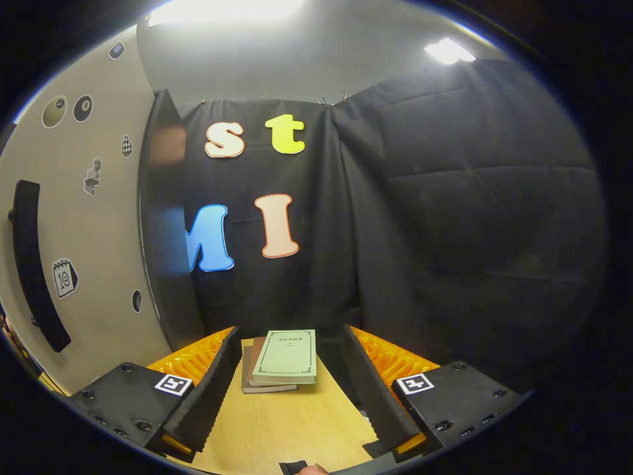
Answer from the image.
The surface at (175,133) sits 0.408 metres from the camera.
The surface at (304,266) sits 0.870 metres from the camera.
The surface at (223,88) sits 0.744 metres from the camera.
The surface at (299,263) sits 0.863 metres from the camera.
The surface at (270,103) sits 0.820 metres from the camera.
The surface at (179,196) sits 0.496 metres from the camera.
